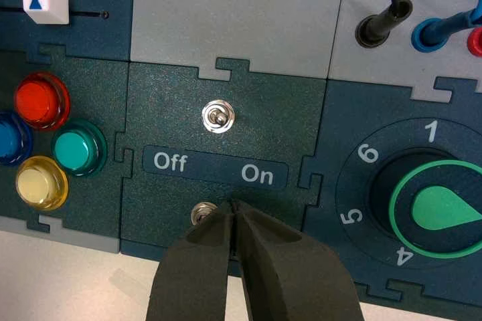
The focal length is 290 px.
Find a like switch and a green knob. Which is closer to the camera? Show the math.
Like switch: pixel (217, 117), depth ~ 14.4 cm
Green knob: pixel (444, 208), depth ~ 11.4 cm
Comparison: 11.4 < 14.4
Closer to the camera: green knob
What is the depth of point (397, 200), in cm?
11.8
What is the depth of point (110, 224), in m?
0.164
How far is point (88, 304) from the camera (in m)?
0.283
